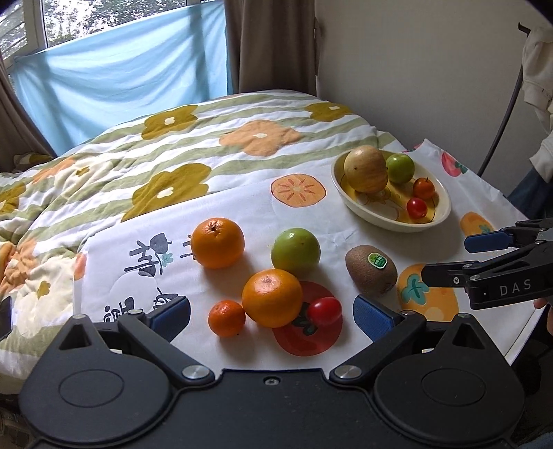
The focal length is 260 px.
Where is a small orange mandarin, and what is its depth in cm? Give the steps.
Location: (226, 317)
Opposite edges: (211, 308), (242, 329)
Size in the image = √((242 - 211)² + (329 - 308)²) = 37 px
True size ≈ 3.5 cm
Depth = focal length · true size / size in the image = 260 · 3.5 / 37 = 24.6 cm
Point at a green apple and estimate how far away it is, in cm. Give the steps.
Location: (296, 249)
Opposite edges: (274, 242), (319, 260)
Size in the image = √((319 - 274)² + (260 - 242)²) = 48 px
True size ≈ 5.2 cm
Depth = focal length · true size / size in the image = 260 · 5.2 / 48 = 28.2 cm
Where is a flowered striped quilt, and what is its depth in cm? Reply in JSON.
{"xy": [194, 145], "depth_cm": 85.3}
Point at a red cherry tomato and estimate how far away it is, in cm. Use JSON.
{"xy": [324, 311], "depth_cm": 23.5}
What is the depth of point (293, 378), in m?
0.06
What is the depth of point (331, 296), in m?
0.27
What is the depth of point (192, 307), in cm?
26.4
